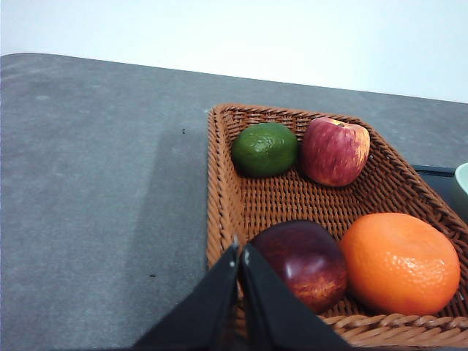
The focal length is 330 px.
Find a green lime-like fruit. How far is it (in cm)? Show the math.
Position in the image: (265, 148)
Edges: (232, 149), (297, 149)
Size in pixels = 297 − 232 = 65 px
Actual size ≈ 7.2 cm
Distance from the camera = focal length × actual size ÷ size in pixels = 330 × 7.2 ÷ 65 = 36.6 cm
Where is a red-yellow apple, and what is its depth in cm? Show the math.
Position in the image: (335, 146)
Edges: (301, 145), (366, 160)
Size in pixels = √((366 − 301)² + (160 − 145)²) = 67 px
Actual size ≈ 6.8 cm
Distance from the camera = focal length × actual size ÷ size in pixels = 330 × 6.8 ÷ 67 = 33.5 cm
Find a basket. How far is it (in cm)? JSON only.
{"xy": [244, 205], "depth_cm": 32.3}
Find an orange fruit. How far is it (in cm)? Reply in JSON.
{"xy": [402, 262], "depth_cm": 20.8}
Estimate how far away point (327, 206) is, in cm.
34.2
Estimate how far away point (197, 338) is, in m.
0.07
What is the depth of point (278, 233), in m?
0.21
